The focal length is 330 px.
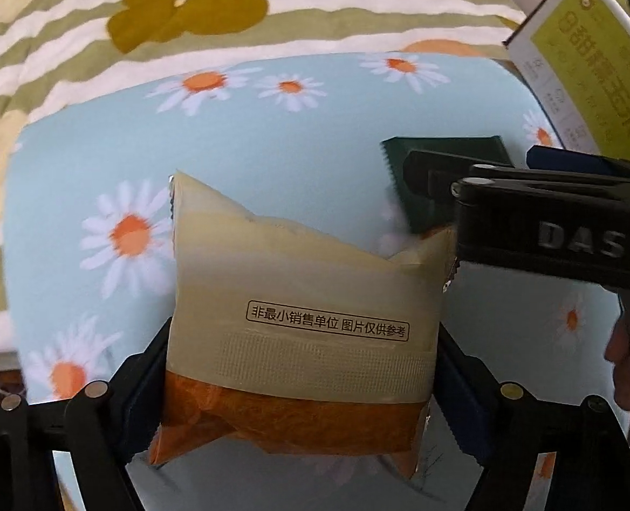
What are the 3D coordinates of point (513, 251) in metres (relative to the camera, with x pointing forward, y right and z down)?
(0.066, 0.045, 0.000)

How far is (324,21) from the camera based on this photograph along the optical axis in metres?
0.426

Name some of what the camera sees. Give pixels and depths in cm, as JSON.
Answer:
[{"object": "cream-and-orange snack packet", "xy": [300, 337], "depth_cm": 8.3}]

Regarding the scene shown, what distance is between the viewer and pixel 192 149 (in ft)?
0.472

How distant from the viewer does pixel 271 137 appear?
0.154 meters

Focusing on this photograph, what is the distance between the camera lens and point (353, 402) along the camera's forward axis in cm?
8.0

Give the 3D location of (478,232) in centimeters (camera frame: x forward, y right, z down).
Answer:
(6.8, 3.6, -0.5)

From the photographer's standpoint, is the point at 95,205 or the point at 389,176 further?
the point at 389,176

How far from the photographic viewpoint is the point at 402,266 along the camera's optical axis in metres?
0.093

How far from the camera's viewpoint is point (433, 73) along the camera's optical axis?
0.197 metres

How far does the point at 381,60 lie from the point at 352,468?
23.9cm

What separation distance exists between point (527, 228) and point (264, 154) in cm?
12.0

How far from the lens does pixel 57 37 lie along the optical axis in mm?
313

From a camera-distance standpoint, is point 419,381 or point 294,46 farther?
point 294,46

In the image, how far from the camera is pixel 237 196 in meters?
0.143

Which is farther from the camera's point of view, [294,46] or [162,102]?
[294,46]

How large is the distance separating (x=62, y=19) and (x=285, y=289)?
0.618m

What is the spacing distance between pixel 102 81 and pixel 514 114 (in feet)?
1.444
